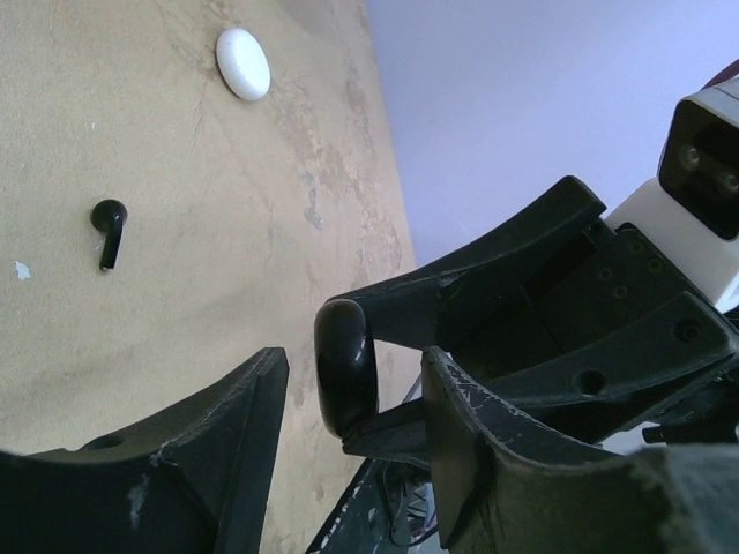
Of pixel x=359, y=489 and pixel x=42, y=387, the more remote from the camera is pixel x=359, y=489.
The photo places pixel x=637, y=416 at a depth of 0.147 meters.
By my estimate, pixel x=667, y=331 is 0.140 meters from the camera.
